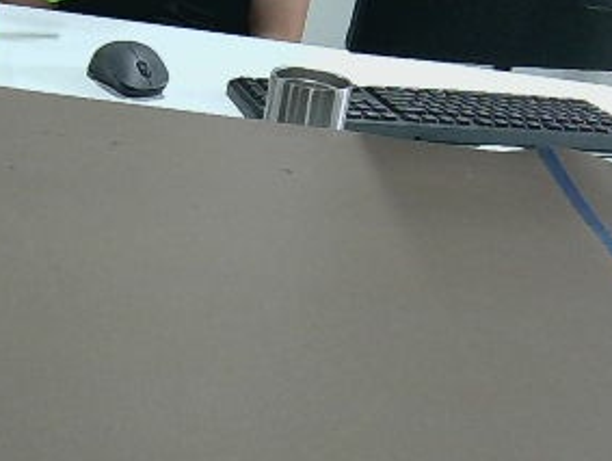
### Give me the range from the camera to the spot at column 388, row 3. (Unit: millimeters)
710 mm

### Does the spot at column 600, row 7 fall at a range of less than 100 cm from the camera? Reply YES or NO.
YES

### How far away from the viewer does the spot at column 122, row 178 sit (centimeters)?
52.7 cm

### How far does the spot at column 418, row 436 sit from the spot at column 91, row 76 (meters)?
0.779 m

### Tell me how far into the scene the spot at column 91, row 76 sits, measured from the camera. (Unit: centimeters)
104.6 cm

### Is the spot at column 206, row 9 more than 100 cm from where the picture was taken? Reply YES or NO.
YES

